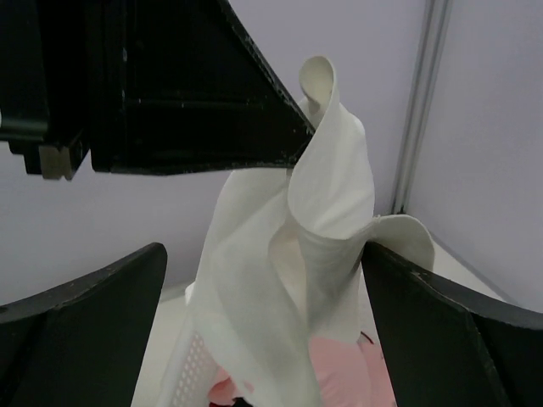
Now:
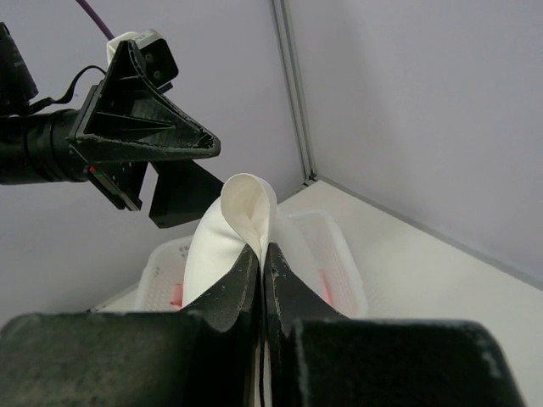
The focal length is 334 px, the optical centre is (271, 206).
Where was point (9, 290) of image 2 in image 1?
[42, 262]
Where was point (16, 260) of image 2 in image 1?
[57, 233]
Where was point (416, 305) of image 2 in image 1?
out of view
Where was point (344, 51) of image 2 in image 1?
[520, 83]
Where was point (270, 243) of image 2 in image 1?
moved
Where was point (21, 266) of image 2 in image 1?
[61, 240]
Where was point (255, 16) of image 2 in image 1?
[406, 12]
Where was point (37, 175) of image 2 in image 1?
moved
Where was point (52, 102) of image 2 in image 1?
moved
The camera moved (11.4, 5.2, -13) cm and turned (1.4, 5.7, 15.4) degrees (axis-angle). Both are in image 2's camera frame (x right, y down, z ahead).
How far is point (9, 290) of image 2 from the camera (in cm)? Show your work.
Match in image 1: (42, 262)
Lens distortion: small
Corrected for the turn = (42, 262) rotated by (-1.4, -5.7, -15.4) degrees = (15, 343)
Disparity in y = 343 - 290 = 53 px
Pixels from centre = 343 - 206 = 137 px
Depth = (focal length · move down - pixels from centre · move ahead) / disparity = (334 · 5.2 - 137 · (-13)) / 53 = (1736.8 - (-1781)) / 53 = 3517.8 / 53 = 66.4 cm
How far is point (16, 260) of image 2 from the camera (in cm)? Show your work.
Match in image 1: (57, 233)
Lens distortion: small
Corrected for the turn = (57, 233) rotated by (-1.4, -5.7, -15.4) degrees = (24, 308)
Disparity in y = 308 - 260 = 48 px
Pixels from centre = 308 - 206 = 102 px
Depth = (focal length · move down - pixels from centre · move ahead) / disparity = (334 · 5.2 - 102 · (-13)) / 48 = (1736.8 - (-1326)) / 48 = 3062.8 / 48 = 63.8 cm
